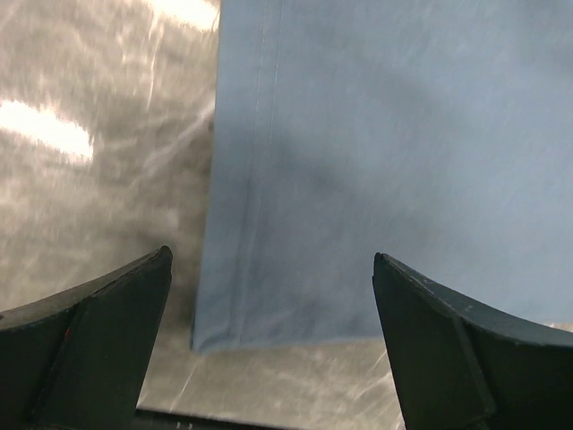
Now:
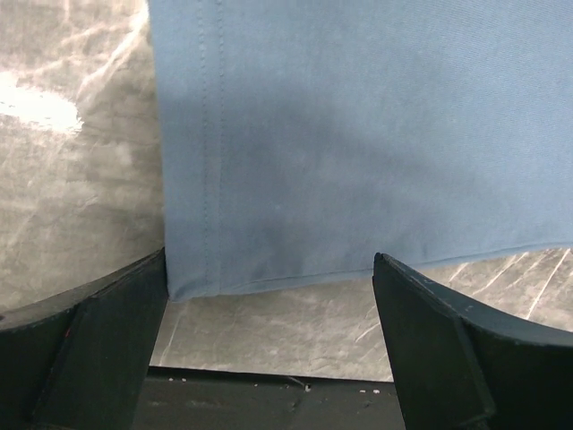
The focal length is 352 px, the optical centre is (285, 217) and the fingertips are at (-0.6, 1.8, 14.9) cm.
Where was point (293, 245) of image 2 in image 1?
[308, 307]
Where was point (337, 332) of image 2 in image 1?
[338, 389]
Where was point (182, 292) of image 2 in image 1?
[206, 344]
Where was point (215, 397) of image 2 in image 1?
out of view
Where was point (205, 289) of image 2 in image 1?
[226, 343]
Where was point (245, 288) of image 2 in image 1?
[262, 344]
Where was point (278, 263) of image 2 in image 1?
[293, 323]
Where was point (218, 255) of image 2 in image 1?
[242, 311]
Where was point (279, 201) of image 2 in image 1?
[300, 267]
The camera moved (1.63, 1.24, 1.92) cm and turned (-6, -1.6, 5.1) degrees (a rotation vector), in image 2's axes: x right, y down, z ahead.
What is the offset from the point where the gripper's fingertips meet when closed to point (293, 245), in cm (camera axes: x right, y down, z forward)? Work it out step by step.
Match in image 1: (308, 307)
Lens distortion: small
With the camera's turn undone = (308, 307) rotated by (6, 1.6, -5.1) degrees = (323, 266)
Shift in x = 323 - 293 = 30 px
Pixels from centre = 323 - 285 = 38 px
Depth = (focal length × move right - pixels from centre × move ahead) / shift = (352 × 1.63 - 38 × 1.92) / 30 = (573.76 - 72.96) / 30 = 500.8 / 30 = 16.7 cm
Right of the camera = (x - centre x) × depth / focal length = (293 - 285) × 16.7 / 352 = 0.4 cm
Down from the camera = (y - centre y) × depth / focal length = (245 - 217) × 16.7 / 352 = 1.3 cm
Offset = (right, down, depth) - fingertips = (0.4, 1.3, 16.7) - (-0.6, 1.8, 14.9) = (1.0, -0.5, 1.8) cm
If I closed now, would that point be between the fingertips? maybe
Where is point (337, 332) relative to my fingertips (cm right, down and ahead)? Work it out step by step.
Match in image 1: (338, 389)
Lens distortion: small
With the camera's turn undone = (338, 389) rotated by (6, 1.6, -5.1) degrees = (359, 341)
Shift in x = 359 - 337 = 22 px
Pixels from centre = 359 - 285 = 74 px
Depth = (focal length × move right - pixels from centre × move ahead) / shift = (352 × 1.63 - 74 × 1.92) / 22 = (573.76 - 142.08) / 22 = 431.68 / 22 = 19.6 cm
Right of the camera = (x - centre x) × depth / focal length = (337 - 285) × 19.6 / 352 = 2.9 cm
Down from the camera = (y - centre y) × depth / focal length = (332 - 217) × 19.6 / 352 = 6.4 cm
Offset = (right, down, depth) - fingertips = (2.9, 6.4, 19.6) - (-0.6, 1.8, 14.9) = (3.5, 4.6, 4.7) cm
If I closed now, would that point be between the fingertips? no
